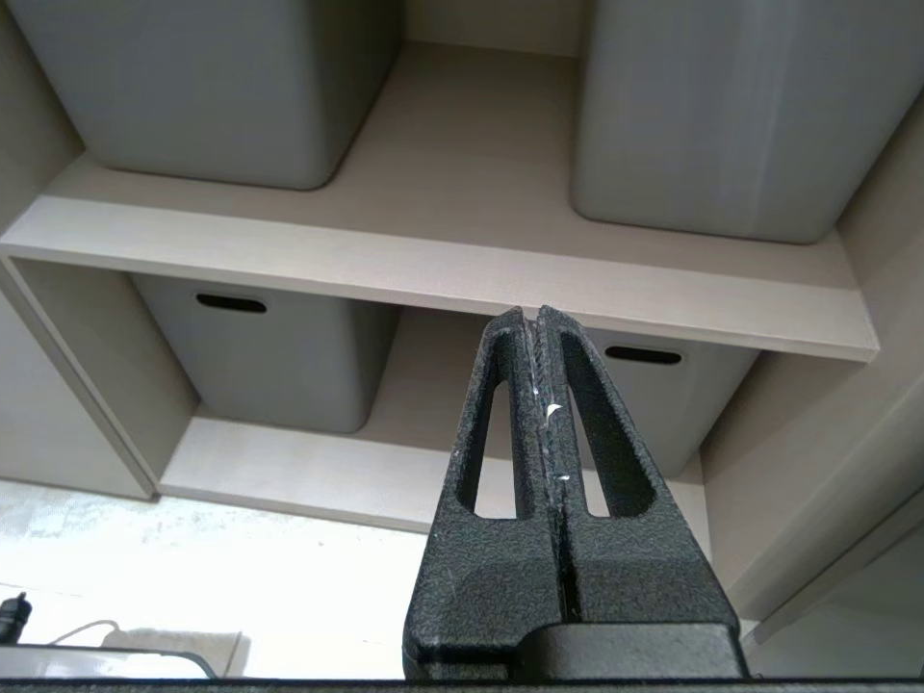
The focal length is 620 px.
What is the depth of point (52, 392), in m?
0.65
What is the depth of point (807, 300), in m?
0.50
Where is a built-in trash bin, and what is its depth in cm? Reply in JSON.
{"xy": [219, 89], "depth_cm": 49.0}
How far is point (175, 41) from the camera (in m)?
0.46
